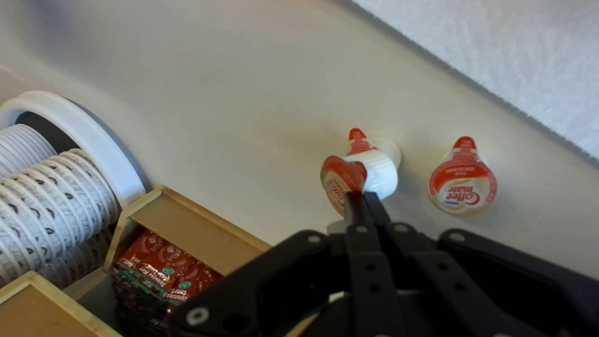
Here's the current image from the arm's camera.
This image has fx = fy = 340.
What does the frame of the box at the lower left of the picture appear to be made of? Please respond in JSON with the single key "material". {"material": "wood"}
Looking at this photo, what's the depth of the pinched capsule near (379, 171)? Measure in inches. 7.3
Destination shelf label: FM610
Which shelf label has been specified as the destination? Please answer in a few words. Shelf label FM610
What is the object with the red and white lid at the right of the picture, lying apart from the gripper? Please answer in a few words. A coffee creamer cup
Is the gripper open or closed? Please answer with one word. Closed
